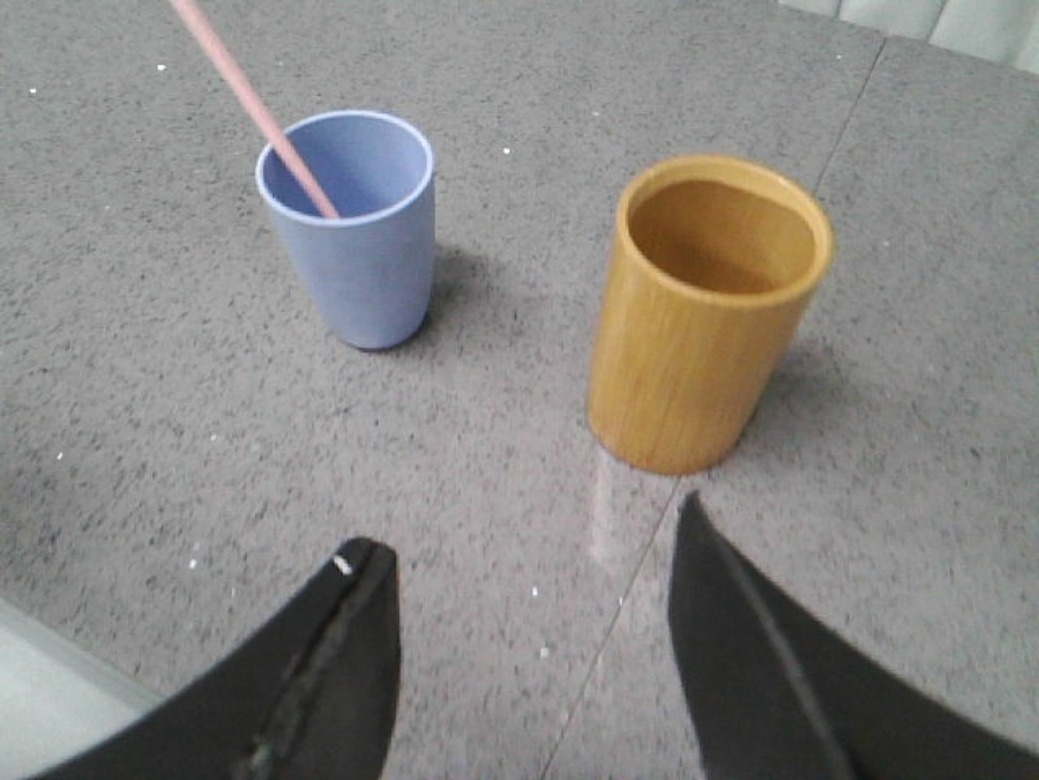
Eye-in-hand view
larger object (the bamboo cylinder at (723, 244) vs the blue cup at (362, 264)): the bamboo cylinder
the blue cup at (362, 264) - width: 2.8 inches
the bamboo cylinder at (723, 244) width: 3.0 inches
